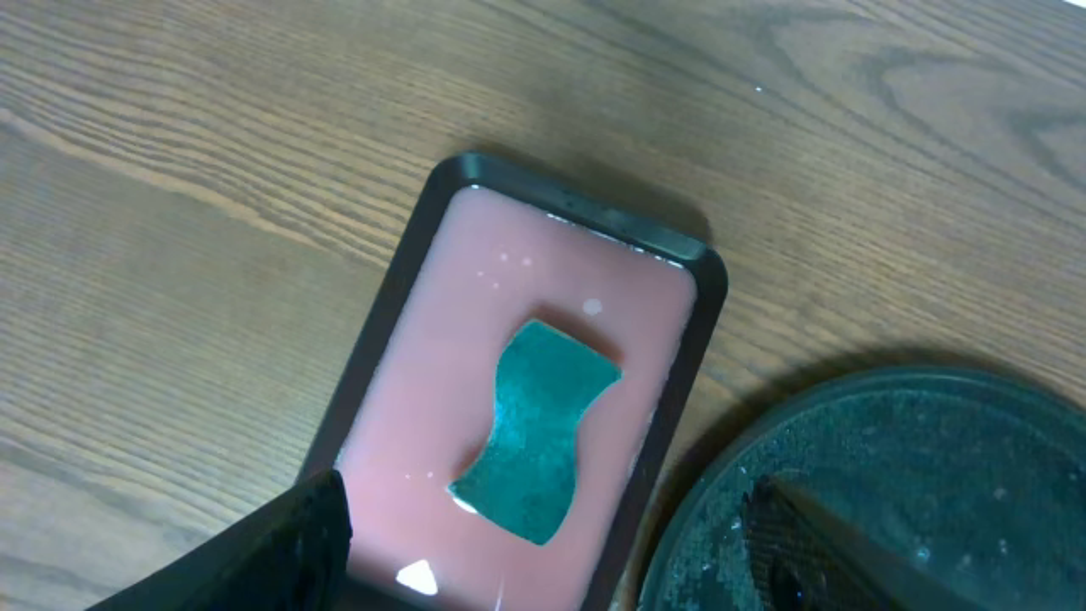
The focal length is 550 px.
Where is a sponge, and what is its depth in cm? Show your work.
Position in the image: (542, 430)
Opposite edges: (498, 525), (572, 337)
Size in the image = √((572 − 498)² + (525 − 337)²) = 202 px
Physical size ≈ 11.5 cm
Distance = focal length × physical size ÷ size in the image = 550 × 11.5 ÷ 202 = 31.3 cm
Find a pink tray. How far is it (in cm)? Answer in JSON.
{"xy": [569, 569], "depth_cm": 33.5}
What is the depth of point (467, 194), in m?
0.358
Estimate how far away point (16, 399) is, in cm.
34.1
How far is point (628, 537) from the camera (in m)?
0.336
